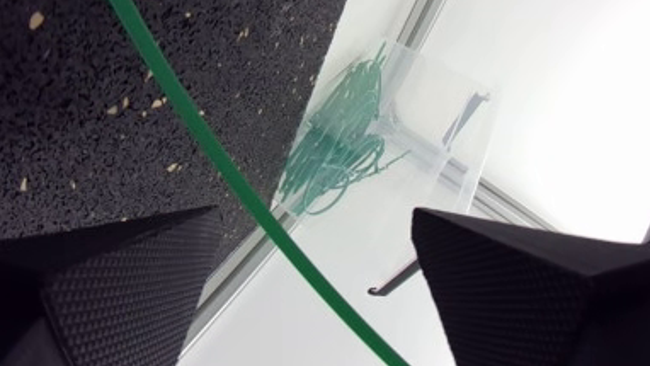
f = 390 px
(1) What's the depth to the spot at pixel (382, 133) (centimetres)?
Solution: about 36.9 centimetres
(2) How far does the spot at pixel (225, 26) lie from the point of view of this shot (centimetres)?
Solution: about 14.2 centimetres
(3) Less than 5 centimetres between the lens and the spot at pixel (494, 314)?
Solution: no
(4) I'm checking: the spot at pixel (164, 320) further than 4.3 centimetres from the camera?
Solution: yes
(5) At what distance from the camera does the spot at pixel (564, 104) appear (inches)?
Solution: about 22.3 inches
